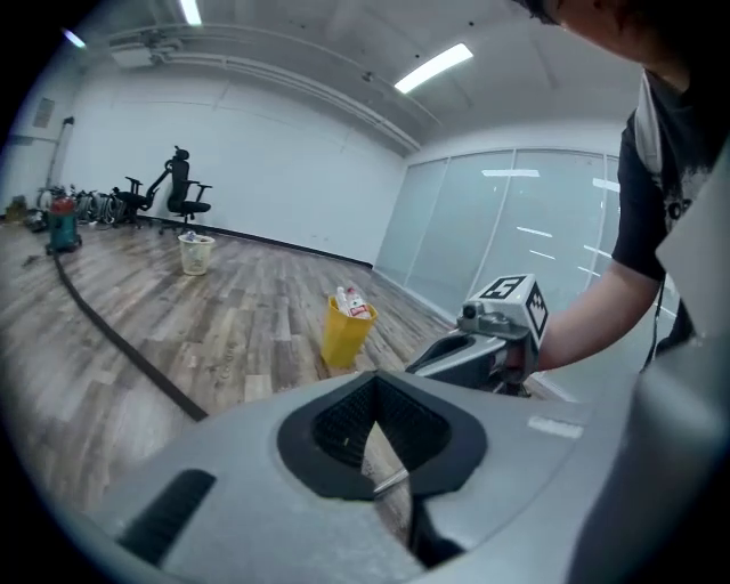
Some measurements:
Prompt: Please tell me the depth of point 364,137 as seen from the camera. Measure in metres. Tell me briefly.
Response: Around 2.79 m.

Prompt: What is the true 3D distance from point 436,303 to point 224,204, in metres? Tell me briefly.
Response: Just about 3.73 m.

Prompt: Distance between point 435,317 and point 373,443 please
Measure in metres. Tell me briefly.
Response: Estimated: 1.73 m.

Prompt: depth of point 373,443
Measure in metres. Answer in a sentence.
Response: Its depth is about 0.46 m.

